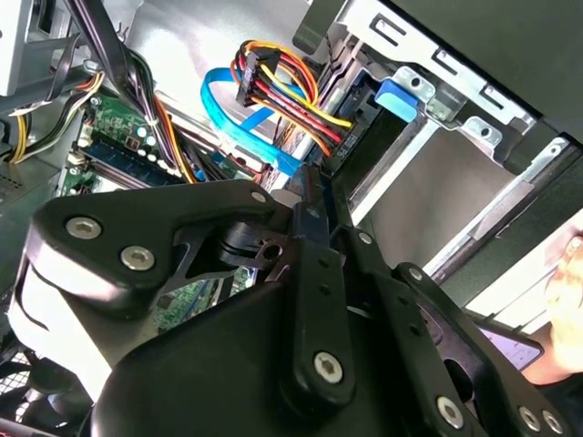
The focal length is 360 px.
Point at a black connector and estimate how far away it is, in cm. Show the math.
Location: (260, 56)
Endpoints: (245, 107), (266, 49)
Size in pixels = sqrt((266 - 245)^2 + (107 - 49)^2) = 62 px
Physical size ≈ 2.6 cm
Distance from the camera = focal length * physical size / size in pixels = 360 * 2.6 / 62 = 15.1 cm
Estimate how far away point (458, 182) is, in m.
0.210
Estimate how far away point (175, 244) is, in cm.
9.1
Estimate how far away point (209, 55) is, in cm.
28.3
